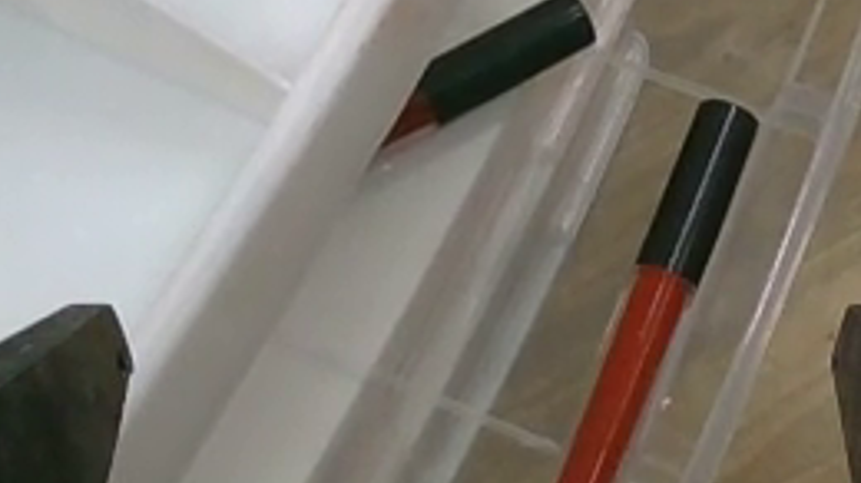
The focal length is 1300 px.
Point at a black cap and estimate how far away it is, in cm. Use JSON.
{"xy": [680, 239], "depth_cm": 25.5}
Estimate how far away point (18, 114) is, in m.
0.22
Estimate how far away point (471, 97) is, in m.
0.27
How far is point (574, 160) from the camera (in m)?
0.42
